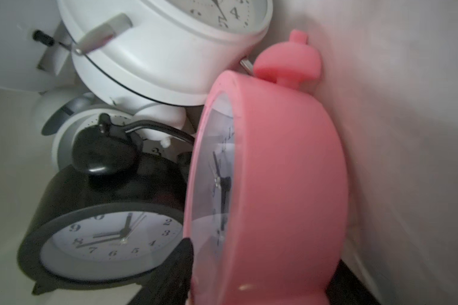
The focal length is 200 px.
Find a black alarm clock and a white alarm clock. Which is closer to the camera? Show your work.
Black alarm clock: at (104, 229), depth ~ 14.9 cm
White alarm clock: at (164, 17), depth ~ 9.1 cm
Compare the depths: 9.1 < 14.9
Answer: white alarm clock
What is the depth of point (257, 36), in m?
0.119
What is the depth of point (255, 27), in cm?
11.9
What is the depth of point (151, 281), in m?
0.071
